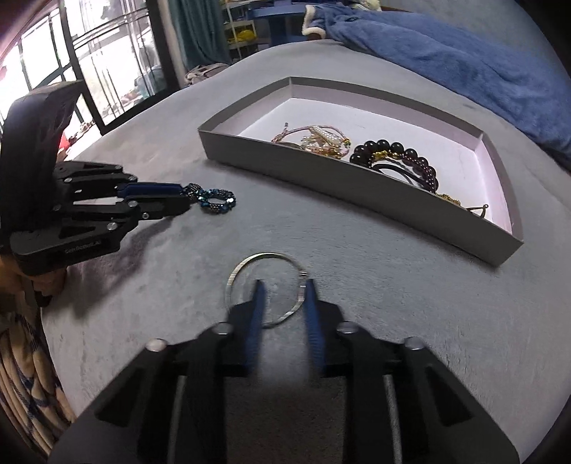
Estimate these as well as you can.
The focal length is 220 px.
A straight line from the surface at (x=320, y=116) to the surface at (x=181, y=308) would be 0.25 metres long.
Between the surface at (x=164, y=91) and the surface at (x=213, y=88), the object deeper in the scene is the surface at (x=164, y=91).
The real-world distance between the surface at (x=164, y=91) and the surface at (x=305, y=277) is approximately 2.22 metres.
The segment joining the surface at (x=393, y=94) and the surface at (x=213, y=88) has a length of 0.34 metres.
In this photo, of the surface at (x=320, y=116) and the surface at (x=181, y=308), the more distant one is the surface at (x=320, y=116).
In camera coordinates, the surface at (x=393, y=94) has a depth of 0.22 metres.
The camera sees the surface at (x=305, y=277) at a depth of 0.13 metres.
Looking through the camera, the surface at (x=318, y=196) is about 0.16 metres away.
